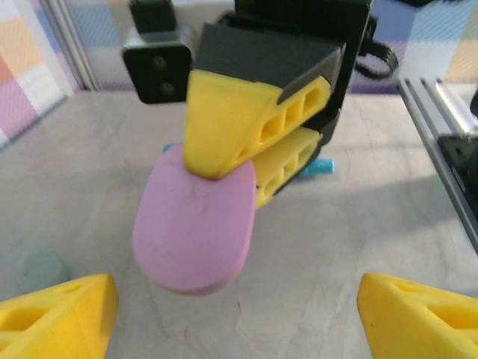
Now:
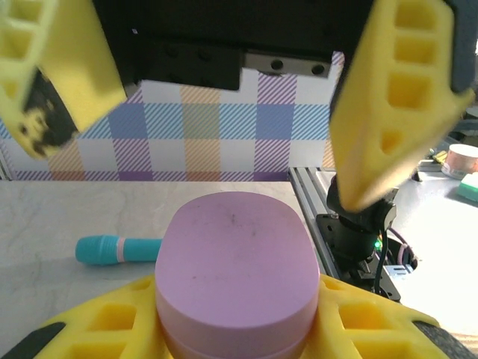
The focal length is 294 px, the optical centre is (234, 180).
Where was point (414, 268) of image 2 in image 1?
out of view
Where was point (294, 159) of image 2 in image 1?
[409, 67]
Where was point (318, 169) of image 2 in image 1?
[439, 81]
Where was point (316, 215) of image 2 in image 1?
[437, 137]
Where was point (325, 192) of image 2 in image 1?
[449, 109]
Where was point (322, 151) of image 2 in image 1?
[448, 58]
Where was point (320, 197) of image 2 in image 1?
[442, 115]
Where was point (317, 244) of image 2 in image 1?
[439, 171]
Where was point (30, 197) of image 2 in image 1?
[116, 107]
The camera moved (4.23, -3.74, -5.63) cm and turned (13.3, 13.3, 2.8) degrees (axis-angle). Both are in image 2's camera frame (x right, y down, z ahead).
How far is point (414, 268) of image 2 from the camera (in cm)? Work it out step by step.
In image 1: out of view, so can't triangulate
Depth by eye: about 45.7 cm
